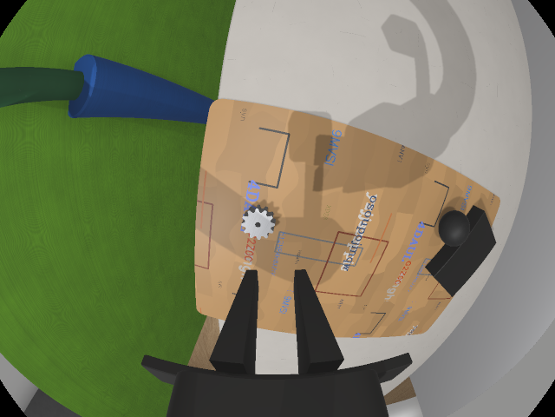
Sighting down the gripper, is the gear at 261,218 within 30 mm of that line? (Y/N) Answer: Y.
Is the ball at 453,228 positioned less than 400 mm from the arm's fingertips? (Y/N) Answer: Y.
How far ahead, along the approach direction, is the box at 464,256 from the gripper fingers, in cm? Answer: 4.6 cm.
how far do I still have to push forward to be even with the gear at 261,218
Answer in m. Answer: 0.079 m.
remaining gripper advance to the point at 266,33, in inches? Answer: 4.3 in.
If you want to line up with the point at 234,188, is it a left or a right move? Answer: Left.
